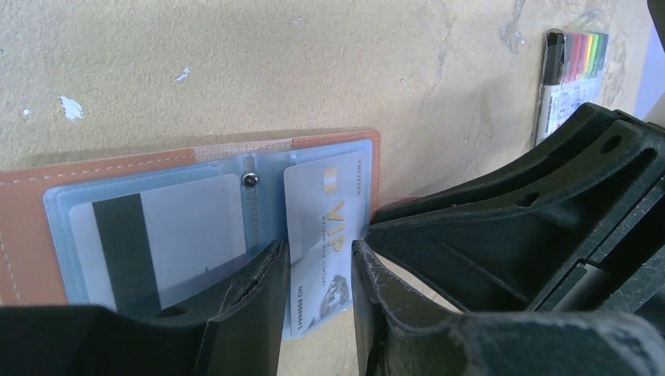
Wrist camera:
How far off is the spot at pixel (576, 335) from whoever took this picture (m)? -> 0.031
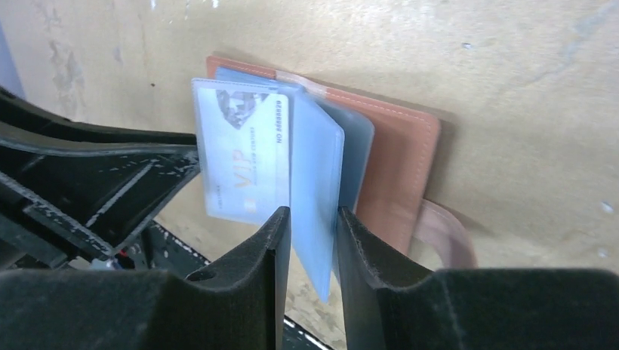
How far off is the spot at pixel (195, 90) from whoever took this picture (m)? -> 0.189
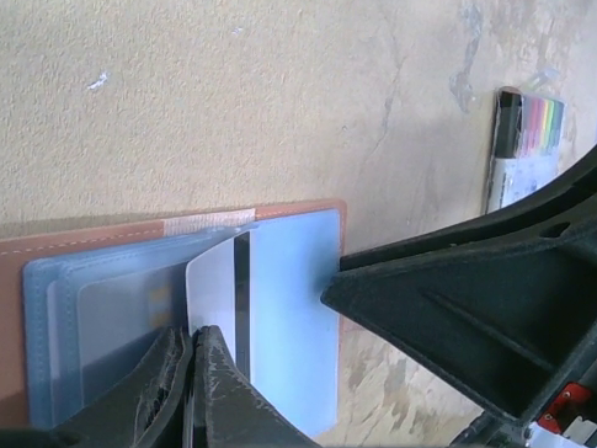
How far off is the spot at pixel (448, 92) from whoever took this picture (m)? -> 0.302
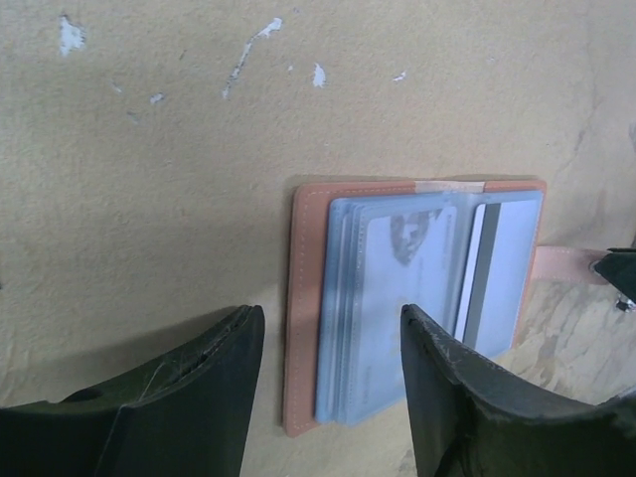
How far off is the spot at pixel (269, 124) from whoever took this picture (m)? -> 0.141
